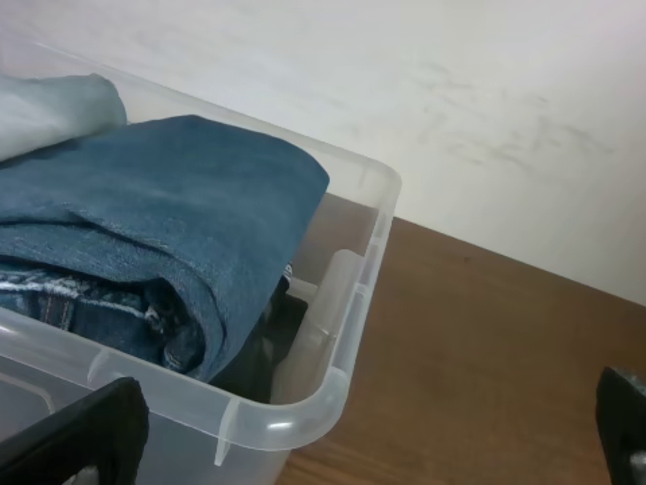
Can you tell me which is farther away, the spot at pixel (x=604, y=224) or the spot at pixel (x=113, y=187)?
the spot at pixel (x=604, y=224)

In this picture, how far from the camera is the spot at pixel (x=195, y=364) in mm? A rough figure will do.
approx. 169 millimeters

Distance of the spot at pixel (x=121, y=282) from the lens in mm? A rough figure will do.
approx. 174 millimeters

I want to know how far the spot at pixel (x=443, y=19) is from the camera. Report lengths in mm. A rough figure will do.
approx. 507 millimeters

Say the depth of the spot at pixel (x=318, y=23). Report lengths in mm. A rough figure will do.
approx. 542 millimeters

Find the distance between the spot at pixel (x=117, y=388) and the camera. Report lengths in mm. A rough figure will do.
approx. 86 millimeters

